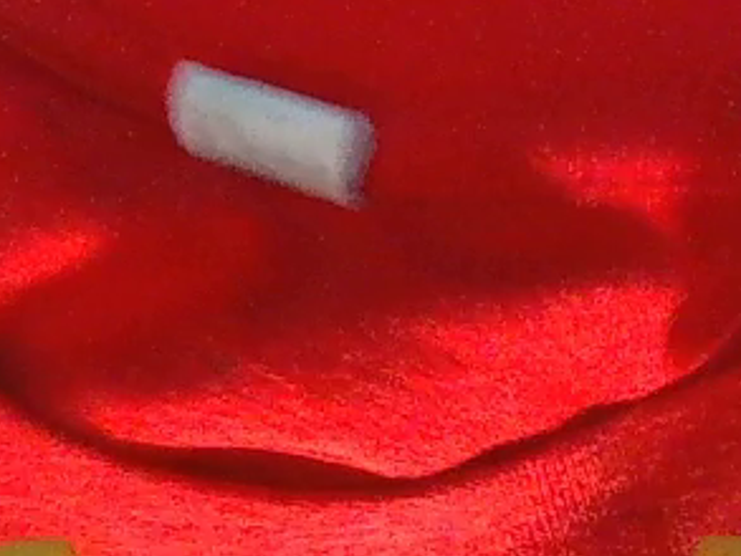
true width of the white tag: 1 centimeter
the collar distance from lens: 12 centimeters
range to the white tag: 12 centimeters
